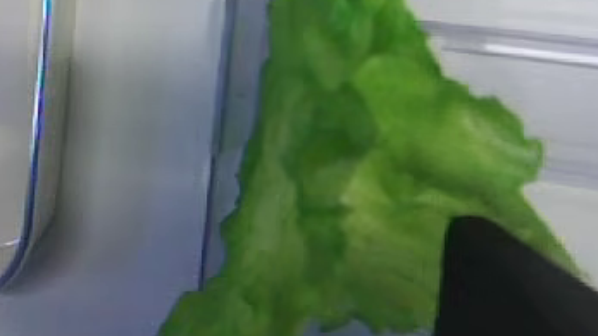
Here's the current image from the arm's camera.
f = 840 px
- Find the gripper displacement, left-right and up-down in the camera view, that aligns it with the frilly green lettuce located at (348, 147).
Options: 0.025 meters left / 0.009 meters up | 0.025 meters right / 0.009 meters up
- 0.025 meters right / 0.009 meters up
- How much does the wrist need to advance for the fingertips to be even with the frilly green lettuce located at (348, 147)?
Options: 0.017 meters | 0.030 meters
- 0.017 meters
